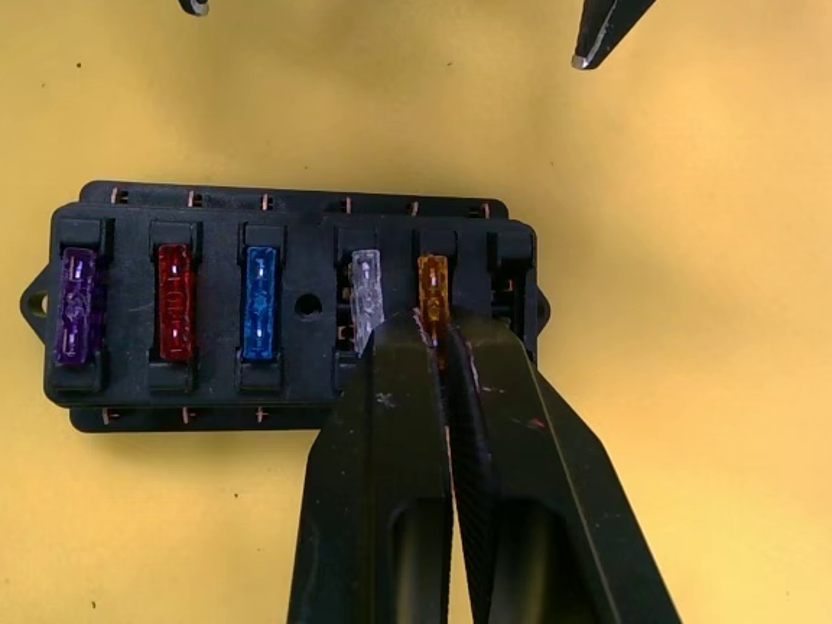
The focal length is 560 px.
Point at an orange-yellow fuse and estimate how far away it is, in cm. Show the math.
Pixel: (432, 285)
Edges: (431, 254), (436, 341)
Size in the image = sqrt((436 - 431)^2 + (341 - 254)^2) = 87 px
Real size: about 1.6 cm
Distance = focal length * real size / size in the image = 560 * 1.6 / 87 = 10.3 cm
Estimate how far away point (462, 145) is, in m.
0.14
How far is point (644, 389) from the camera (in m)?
0.14
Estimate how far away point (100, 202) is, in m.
0.11
